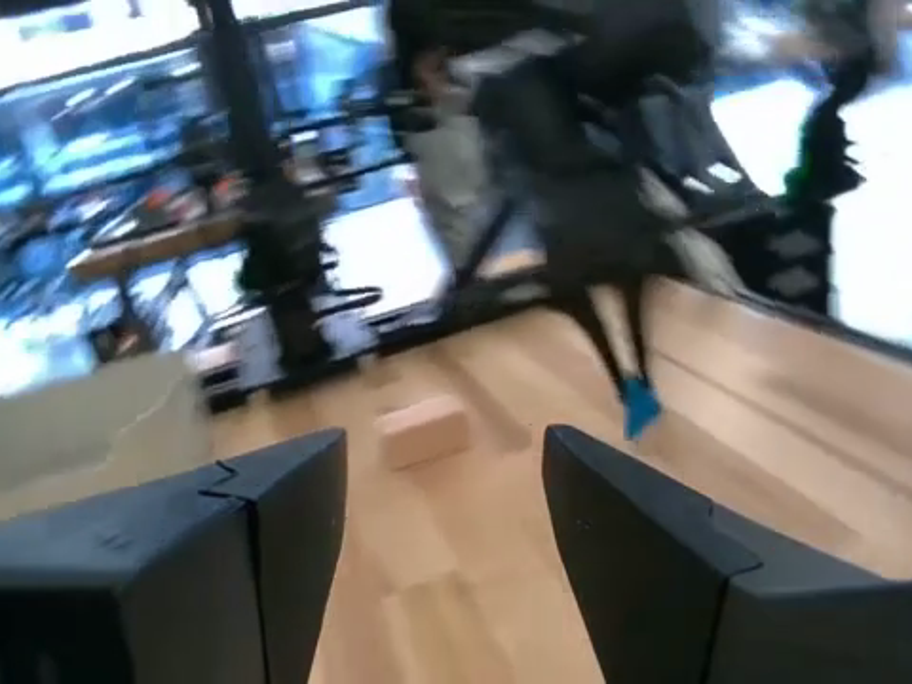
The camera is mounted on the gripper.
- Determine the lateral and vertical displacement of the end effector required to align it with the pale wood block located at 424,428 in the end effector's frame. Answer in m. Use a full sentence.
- It's 0.01 meters right and 0.14 meters down in the gripper's frame.
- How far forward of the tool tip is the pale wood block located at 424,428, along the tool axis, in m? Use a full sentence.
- The forward offset of the pale wood block located at 424,428 from the gripper's fingertips along the tool axis is 0.28 meters.
